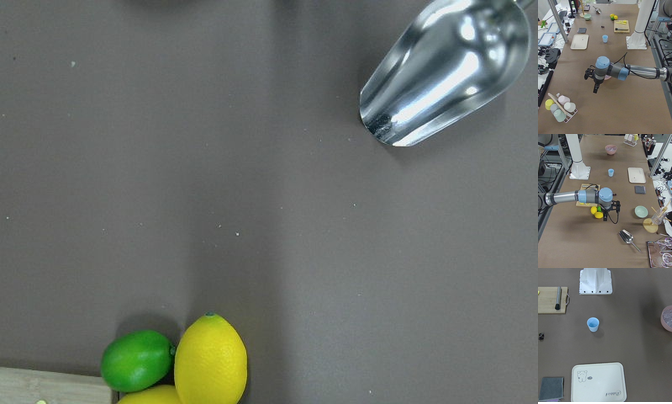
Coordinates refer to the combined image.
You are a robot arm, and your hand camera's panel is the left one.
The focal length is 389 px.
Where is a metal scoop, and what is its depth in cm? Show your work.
Position in the image: (445, 68)
Opposite edges: (410, 25), (487, 102)
Span in pixels = √((487 - 410)² + (102 - 25)²) = 109 px
Real span ≈ 9.5 cm
Depth = focal length · real span / span in pixels = 389 · 9.5 / 109 = 33.9 cm
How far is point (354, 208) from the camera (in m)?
0.379
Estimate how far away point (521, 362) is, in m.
0.365
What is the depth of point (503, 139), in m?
0.363
